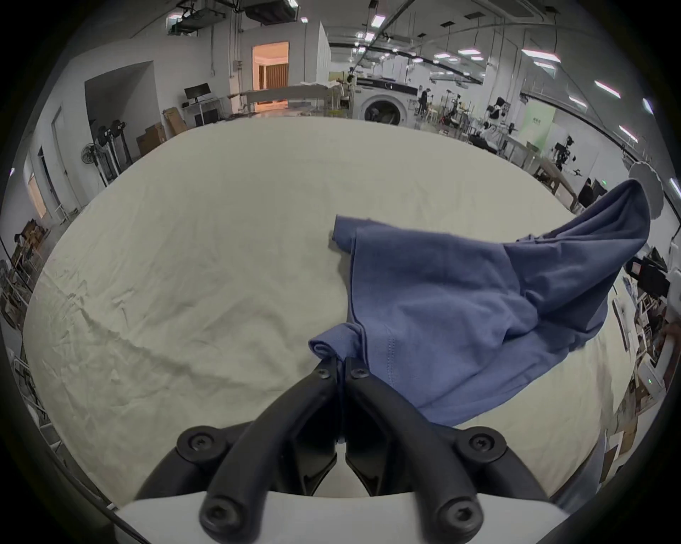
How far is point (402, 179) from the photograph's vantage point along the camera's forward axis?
1.039ft

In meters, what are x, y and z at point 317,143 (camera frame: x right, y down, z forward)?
(-0.055, -0.308, 0.413)

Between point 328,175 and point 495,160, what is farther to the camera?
point 495,160

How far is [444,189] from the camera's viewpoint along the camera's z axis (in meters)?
0.315

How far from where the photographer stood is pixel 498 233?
25.3cm

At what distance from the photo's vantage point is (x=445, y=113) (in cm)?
553.3

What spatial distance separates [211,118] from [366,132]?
594.7 centimetres

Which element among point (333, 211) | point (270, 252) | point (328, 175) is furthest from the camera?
point (328, 175)

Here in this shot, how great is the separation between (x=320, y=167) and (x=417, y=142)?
43.8cm

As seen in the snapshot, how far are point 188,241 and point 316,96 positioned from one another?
1.907 meters

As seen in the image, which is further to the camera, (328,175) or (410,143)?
(410,143)

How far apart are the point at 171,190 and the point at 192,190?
62 millimetres

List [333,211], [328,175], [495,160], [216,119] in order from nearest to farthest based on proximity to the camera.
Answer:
[333,211]
[328,175]
[495,160]
[216,119]

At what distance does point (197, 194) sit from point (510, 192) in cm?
71.5

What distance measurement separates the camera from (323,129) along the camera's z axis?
526 millimetres

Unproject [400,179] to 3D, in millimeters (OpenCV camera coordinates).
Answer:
(103, -160, 312)

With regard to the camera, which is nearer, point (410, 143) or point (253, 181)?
point (253, 181)

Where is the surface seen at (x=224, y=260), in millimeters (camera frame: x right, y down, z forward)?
(-122, -12, 189)

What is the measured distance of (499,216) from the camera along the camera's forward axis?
0.956ft

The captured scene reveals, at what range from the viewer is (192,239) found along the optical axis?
19.5cm

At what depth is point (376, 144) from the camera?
17.42 inches

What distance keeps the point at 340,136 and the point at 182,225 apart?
1.479ft

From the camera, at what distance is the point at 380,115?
1.564 metres
